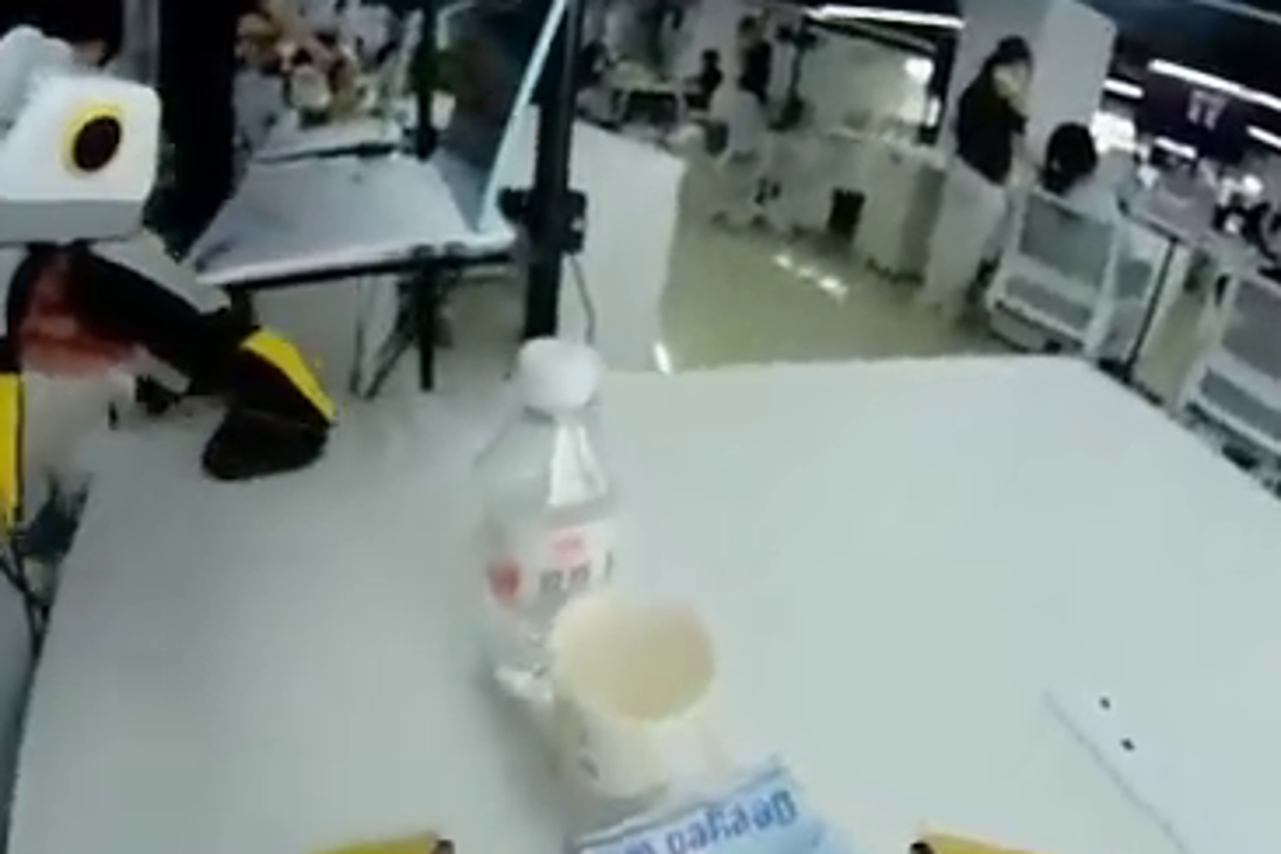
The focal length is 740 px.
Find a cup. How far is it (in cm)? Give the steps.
Pixel: (635, 659)
Edges: (624, 596), (646, 795)
Apparent span = sqrt((646 - 624)**2 + (795 - 596)**2) = 200 px
Real span ~ 8.5 cm
Depth = focal length * real span / apparent span = 740 * 8.5 / 200 = 31.4 cm
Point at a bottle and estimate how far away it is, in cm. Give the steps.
Pixel: (540, 474)
Edges: (484, 524), (613, 517)
Apparent span = sqrt((613 - 484)**2 + (524 - 517)**2) = 129 px
Real span ~ 5.5 cm
Depth = focal length * real span / apparent span = 740 * 5.5 / 129 = 31.6 cm
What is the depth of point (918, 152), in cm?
367.8
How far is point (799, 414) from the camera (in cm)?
66.5
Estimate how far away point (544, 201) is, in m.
0.643
